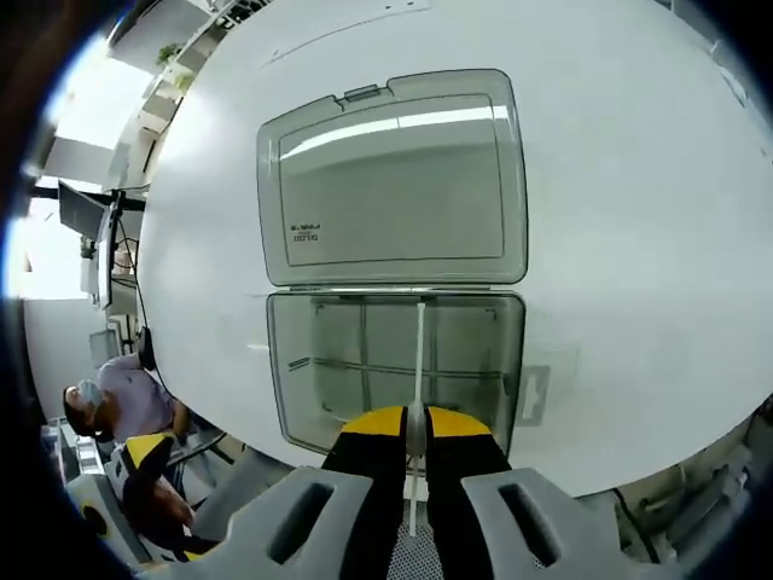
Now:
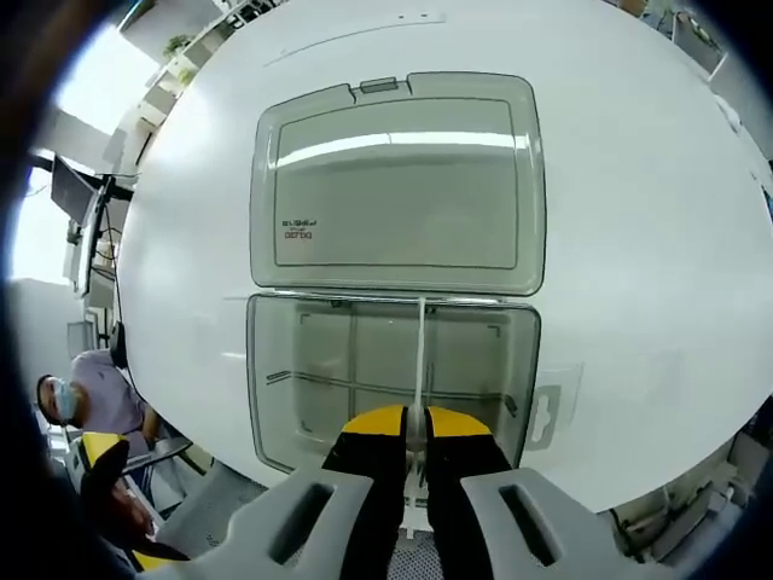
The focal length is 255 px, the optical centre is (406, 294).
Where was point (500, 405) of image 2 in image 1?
[499, 383]
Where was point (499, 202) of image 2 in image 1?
[484, 195]
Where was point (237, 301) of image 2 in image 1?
[256, 298]
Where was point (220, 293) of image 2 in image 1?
[240, 291]
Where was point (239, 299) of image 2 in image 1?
[258, 296]
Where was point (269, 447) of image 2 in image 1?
[295, 429]
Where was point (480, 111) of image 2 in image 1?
[461, 108]
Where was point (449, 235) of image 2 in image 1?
[439, 229]
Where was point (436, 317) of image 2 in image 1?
[436, 303]
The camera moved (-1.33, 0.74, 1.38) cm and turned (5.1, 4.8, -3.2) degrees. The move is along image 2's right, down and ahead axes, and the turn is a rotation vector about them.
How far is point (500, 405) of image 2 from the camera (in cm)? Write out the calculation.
In image 1: (499, 383)
Lens distortion: too large to triangulate
Estimated depth ≈ 14.8 cm
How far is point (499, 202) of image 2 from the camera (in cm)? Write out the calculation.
In image 1: (484, 195)
Lens distortion: too large to triangulate
Estimated depth ≈ 11.4 cm
